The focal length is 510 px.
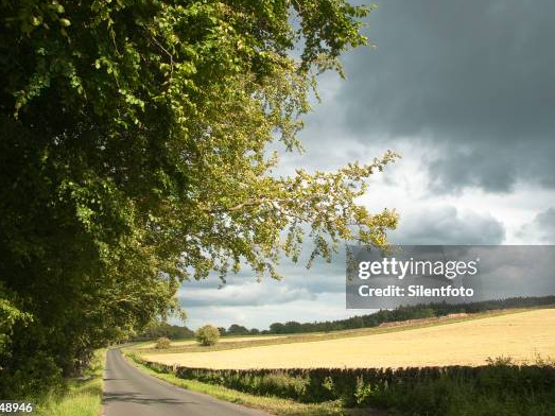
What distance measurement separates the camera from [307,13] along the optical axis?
1112cm

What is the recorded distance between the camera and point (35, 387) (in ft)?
60.2

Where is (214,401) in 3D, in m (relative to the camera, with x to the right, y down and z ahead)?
(-3.12, 9.65, 25.69)

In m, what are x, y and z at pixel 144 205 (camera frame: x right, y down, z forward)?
(-3.04, -0.06, 11.84)

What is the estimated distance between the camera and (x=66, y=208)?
9.04 meters

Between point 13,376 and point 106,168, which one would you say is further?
point 13,376

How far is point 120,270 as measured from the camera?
1585 centimetres

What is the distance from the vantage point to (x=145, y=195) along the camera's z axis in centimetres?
1122

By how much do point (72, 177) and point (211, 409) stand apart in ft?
50.8

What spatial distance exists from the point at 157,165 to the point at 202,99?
189 centimetres

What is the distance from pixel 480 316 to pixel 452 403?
6751 cm

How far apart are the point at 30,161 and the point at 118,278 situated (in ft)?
31.6

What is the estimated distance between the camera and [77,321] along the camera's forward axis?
2172 centimetres

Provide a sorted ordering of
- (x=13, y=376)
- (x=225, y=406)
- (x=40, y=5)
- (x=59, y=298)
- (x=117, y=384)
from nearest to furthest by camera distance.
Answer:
(x=40, y=5) → (x=59, y=298) → (x=13, y=376) → (x=225, y=406) → (x=117, y=384)

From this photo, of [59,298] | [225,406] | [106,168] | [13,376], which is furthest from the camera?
[225,406]

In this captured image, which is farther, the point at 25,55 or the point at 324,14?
the point at 324,14

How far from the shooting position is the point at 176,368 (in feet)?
188

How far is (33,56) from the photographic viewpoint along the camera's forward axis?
7.93 meters

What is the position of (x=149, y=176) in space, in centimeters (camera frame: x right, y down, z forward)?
(-264, -65, 1062)

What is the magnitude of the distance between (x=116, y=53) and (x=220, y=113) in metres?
4.47

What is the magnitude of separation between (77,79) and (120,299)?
2065cm

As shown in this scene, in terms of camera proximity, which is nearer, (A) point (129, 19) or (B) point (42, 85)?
(B) point (42, 85)

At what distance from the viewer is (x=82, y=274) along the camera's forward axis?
12134mm
